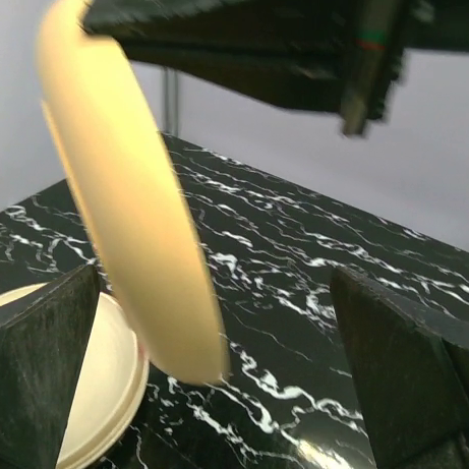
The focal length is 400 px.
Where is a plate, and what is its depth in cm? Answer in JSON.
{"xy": [123, 181], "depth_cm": 11.9}
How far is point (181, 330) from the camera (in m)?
0.13
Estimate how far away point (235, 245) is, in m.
0.62
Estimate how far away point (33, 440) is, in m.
0.10
